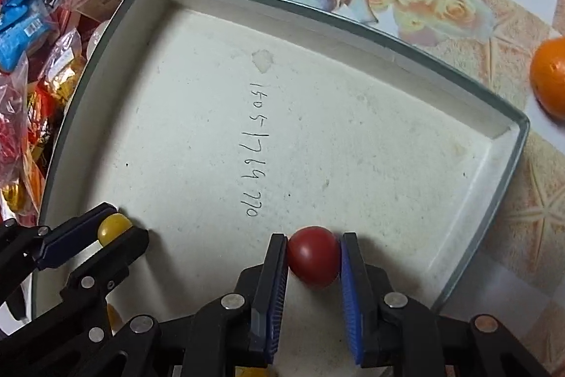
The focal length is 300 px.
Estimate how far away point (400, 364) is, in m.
0.057
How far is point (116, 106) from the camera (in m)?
0.163
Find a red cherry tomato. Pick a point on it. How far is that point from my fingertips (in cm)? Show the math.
Where the fingertips would meet: at (314, 250), depth ≈ 12.9 cm
Red cherry tomato: at (314, 256), depth ≈ 10.9 cm
Ahead = object depth - fingertip depth = 10.9 - 12.9 = -2.0 cm
Right of the fingertips ≈ 0.0 cm
Down from the fingertips ≈ -0.3 cm
Distance = √(ahead² + right² + down²) = √((-2.0)² + 0.0² + (-0.3)²) = 2.0 cm
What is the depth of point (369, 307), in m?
0.076
